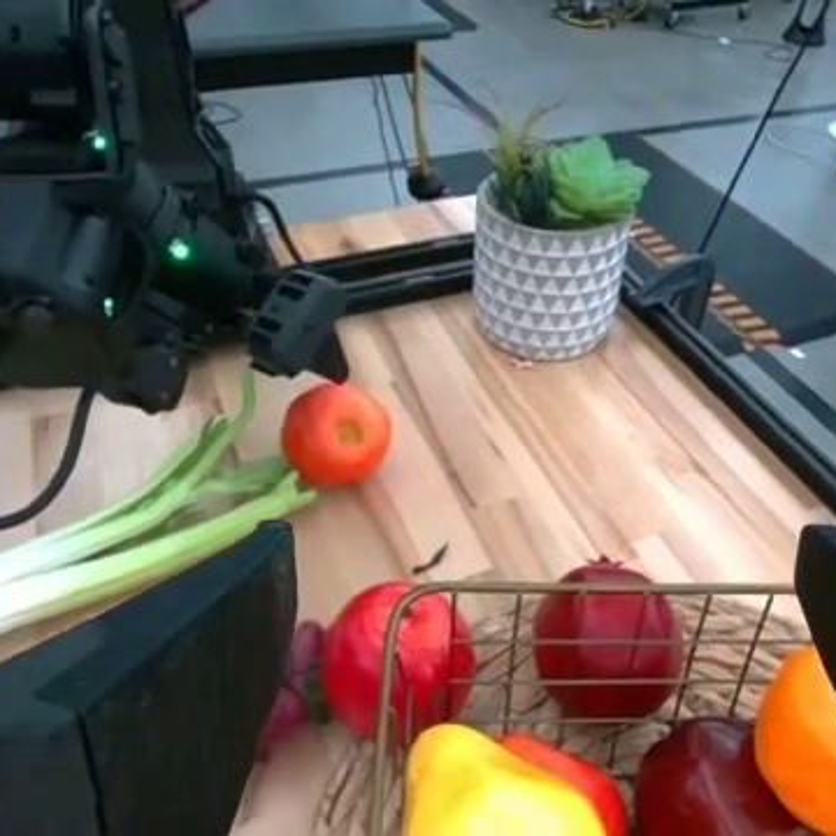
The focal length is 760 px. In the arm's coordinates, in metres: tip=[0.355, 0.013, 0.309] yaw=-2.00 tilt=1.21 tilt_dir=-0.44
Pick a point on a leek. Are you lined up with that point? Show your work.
Leek: at (114, 553)
Going straight down, the gripper lands: below the picture
Offset right in the picture: about -0.231 m
Offset up in the picture: about 0.221 m
Picture right, in the arm's axes = (cos(yaw), sin(yaw)) = (cos(-2.00), sin(-2.00)) = (-0.416, -0.909)
Picture up, in the arm's axes = (-sin(yaw), cos(yaw)) = (0.909, -0.416)
Move = offset right * picture right + offset up * picture up = -0.231 * (-0.416, -0.909) + 0.221 * (0.909, -0.416) = (0.297, 0.118) m
Goal = tip + move = (0.355, 0.013) + (0.297, 0.118) = (0.652, 0.131) m
Distance to move = sqrt(0.297^2 + 0.118^2) = 0.320 m
Lined up (within 0.02 m)? 0.320 >= 0.02, so no
